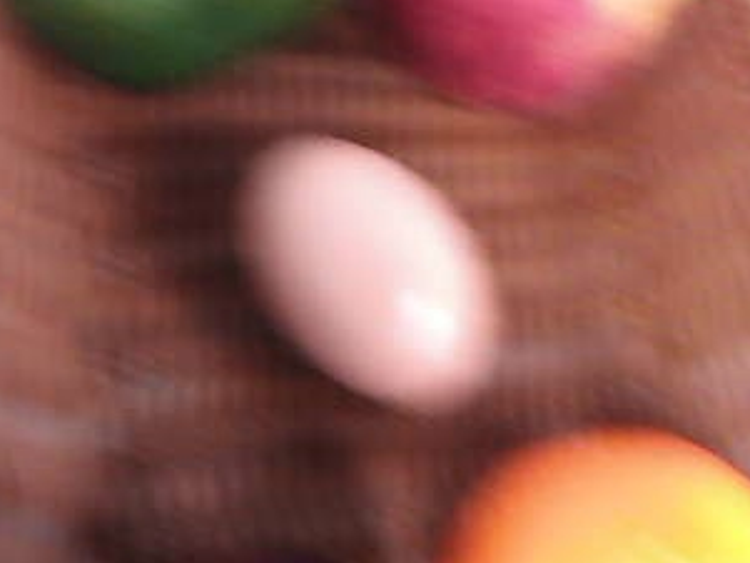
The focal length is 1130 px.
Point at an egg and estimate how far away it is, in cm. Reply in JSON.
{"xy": [367, 267], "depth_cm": 22.7}
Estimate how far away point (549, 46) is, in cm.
24.6
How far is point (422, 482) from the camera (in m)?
0.26
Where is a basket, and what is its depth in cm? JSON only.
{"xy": [90, 417], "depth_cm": 24.3}
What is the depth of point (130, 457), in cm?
24.9
